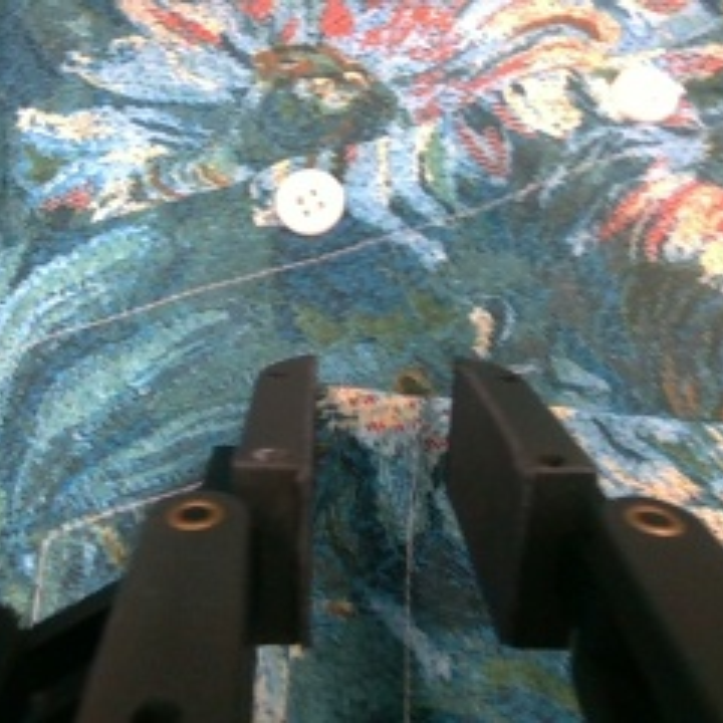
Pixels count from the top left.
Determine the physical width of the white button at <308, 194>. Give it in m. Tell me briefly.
That'd be about 0.013 m.
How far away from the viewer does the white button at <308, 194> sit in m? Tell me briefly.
About 0.125 m from the camera.
